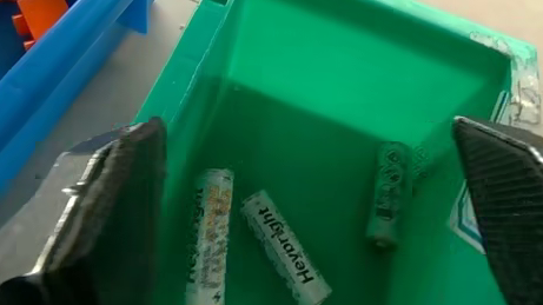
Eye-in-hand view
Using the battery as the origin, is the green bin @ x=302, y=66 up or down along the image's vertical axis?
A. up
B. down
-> A.
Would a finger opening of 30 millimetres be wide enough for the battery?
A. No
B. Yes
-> B.
